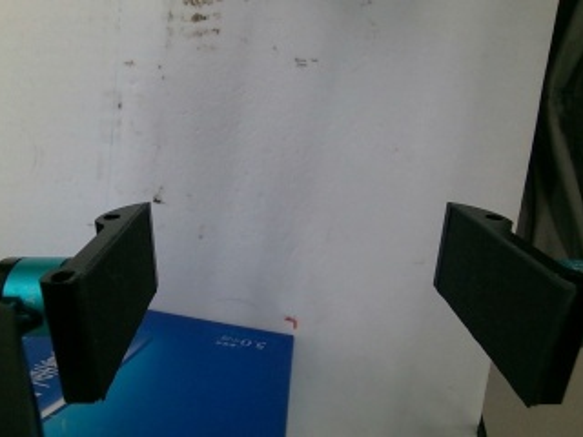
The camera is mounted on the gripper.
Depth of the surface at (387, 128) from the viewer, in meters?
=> About 0.283 m.
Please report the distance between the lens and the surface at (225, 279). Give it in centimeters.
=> About 29.4 cm.
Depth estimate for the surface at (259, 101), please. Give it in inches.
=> About 11.1 in.
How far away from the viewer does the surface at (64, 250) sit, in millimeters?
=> About 296 mm.
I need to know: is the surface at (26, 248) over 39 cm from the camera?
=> No.
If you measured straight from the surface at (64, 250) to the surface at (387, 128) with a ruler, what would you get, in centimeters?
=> About 26.1 cm.
